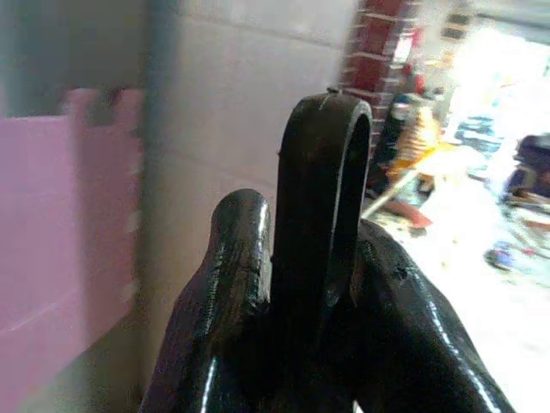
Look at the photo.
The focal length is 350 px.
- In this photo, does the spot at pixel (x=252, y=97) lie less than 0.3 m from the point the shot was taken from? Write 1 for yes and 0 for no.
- 0
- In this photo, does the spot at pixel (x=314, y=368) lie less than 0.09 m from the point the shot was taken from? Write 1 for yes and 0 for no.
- 1
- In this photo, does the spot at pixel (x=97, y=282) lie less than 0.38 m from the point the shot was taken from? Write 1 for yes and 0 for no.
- 0
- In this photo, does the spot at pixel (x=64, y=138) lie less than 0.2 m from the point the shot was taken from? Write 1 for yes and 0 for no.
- 0
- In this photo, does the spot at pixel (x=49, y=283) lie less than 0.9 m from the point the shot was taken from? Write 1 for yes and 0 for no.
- 1
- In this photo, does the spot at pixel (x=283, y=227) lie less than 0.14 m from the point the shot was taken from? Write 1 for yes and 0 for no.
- 1
